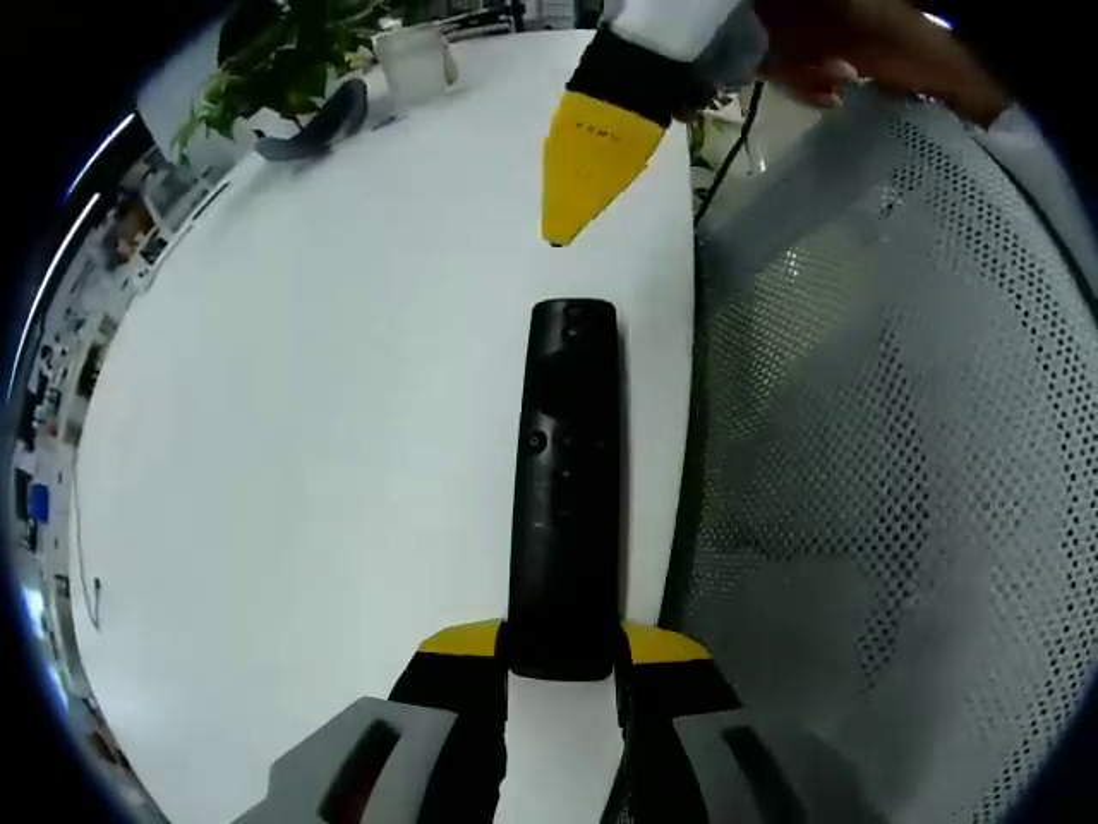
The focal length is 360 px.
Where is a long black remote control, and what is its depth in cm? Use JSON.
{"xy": [561, 630], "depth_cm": 10.3}
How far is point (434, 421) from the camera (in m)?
0.152
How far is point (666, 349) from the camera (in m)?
0.157
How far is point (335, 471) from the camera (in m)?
0.147
